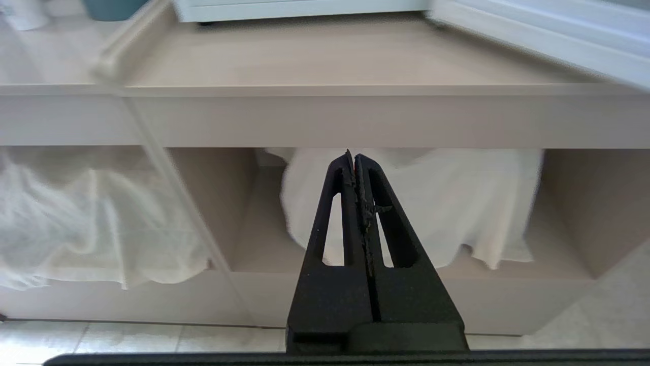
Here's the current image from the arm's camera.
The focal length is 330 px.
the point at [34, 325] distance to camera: 108.2 centimetres
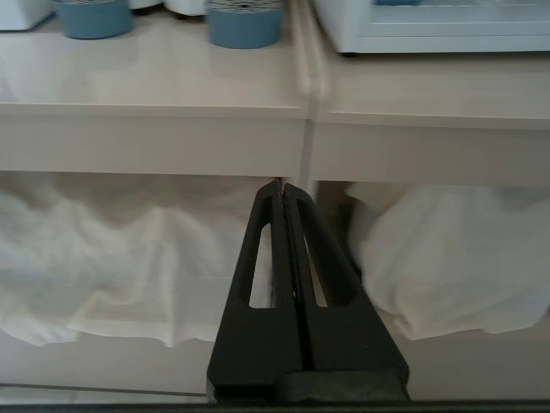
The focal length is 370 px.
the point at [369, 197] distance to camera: 72.3 centimetres
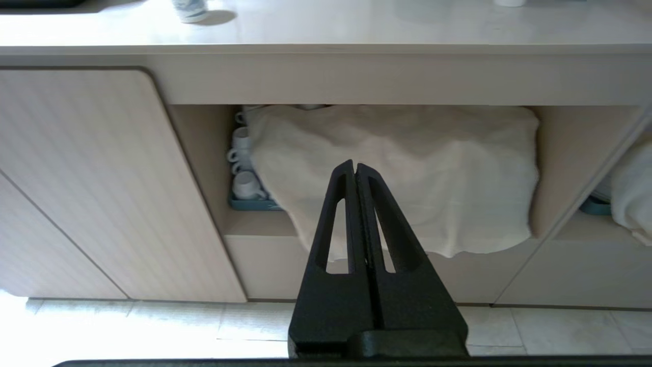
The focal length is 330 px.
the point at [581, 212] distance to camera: 87.6 centimetres
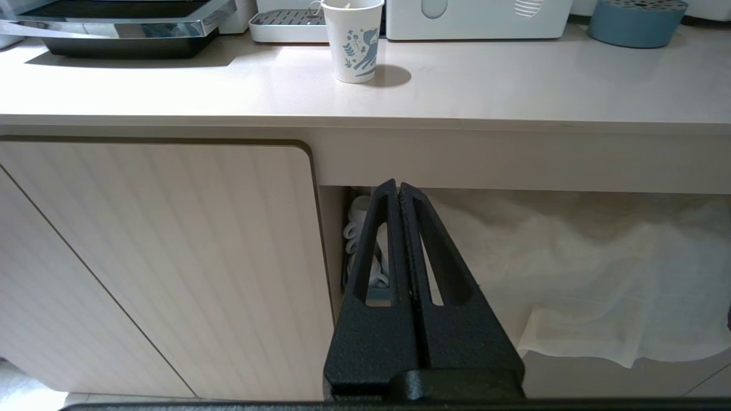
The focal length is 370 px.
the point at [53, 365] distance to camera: 90.9 centimetres
